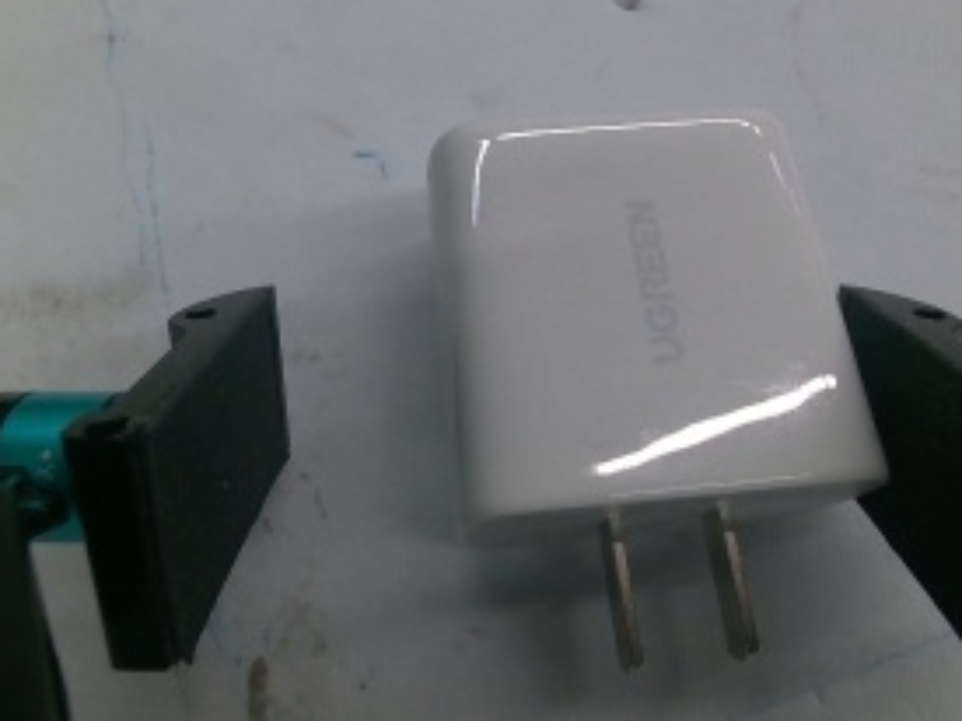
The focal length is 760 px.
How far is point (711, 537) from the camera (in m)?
0.085
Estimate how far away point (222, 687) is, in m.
0.092
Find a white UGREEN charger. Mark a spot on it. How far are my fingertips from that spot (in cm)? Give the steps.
Where the fingertips would meet: pixel (551, 379), depth ≈ 11.4 cm
White UGREEN charger: pixel (662, 400), depth ≈ 8.0 cm
Forward = object depth − fingertip depth = 8.0 − 11.4 = -3.4 cm
Right of the fingertips ≈ 0.9 cm
Down from the fingertips ≈ 0.0 cm
Distance = √(forward² + right² + down²) = √((-3.4)² + 0.9² + 0.0²) = 3.5 cm
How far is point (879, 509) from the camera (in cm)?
7.9
